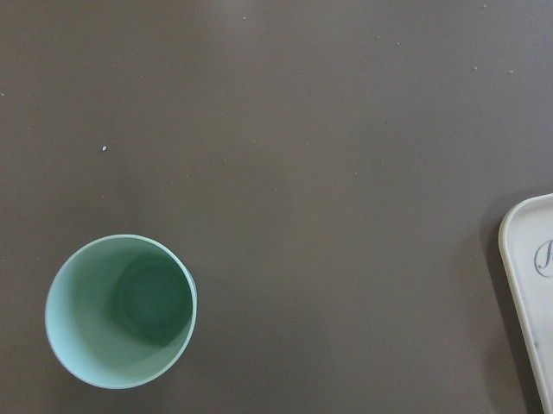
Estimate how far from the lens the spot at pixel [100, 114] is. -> It's 301 millimetres away.
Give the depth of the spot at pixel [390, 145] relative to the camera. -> It's roughly 317 millimetres from the lens.
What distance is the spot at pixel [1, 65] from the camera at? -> Depth: 300 millimetres.
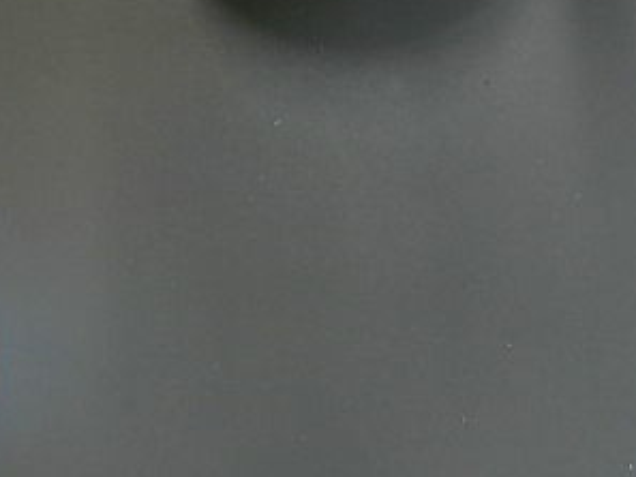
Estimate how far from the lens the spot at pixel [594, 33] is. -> It's 360 millimetres away.
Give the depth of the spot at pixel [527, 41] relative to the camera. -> It's roughly 362 millimetres from the lens.
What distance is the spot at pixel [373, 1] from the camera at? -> Depth: 371 millimetres.
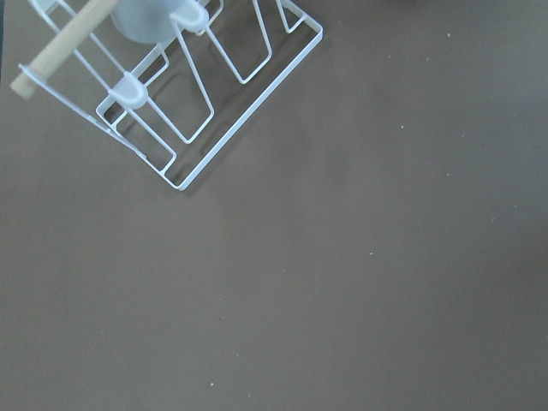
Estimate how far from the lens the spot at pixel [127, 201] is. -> It's 424 millimetres away.
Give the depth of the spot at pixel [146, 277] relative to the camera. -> It's roughly 410 millimetres from the lens.
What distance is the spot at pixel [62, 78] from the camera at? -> Depth: 453 millimetres.
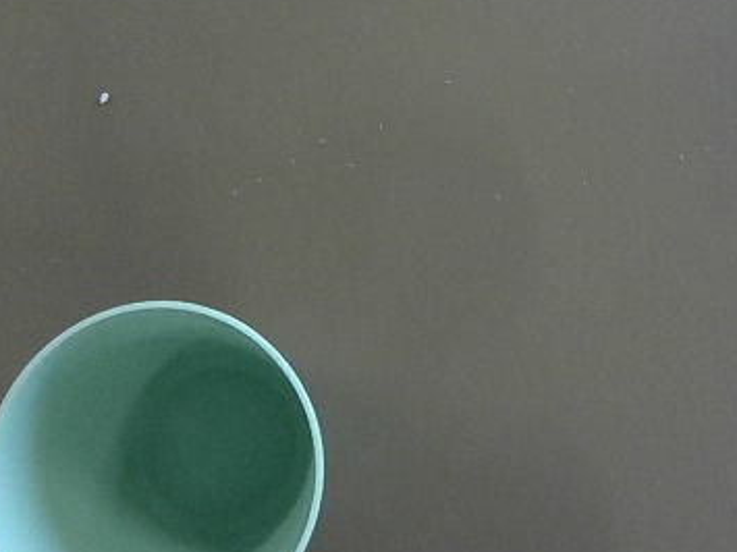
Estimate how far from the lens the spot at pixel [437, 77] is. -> It's 317 millimetres away.
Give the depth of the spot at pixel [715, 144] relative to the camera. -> It's roughly 312 millimetres from the lens.
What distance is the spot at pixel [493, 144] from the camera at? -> Depth: 315 millimetres.
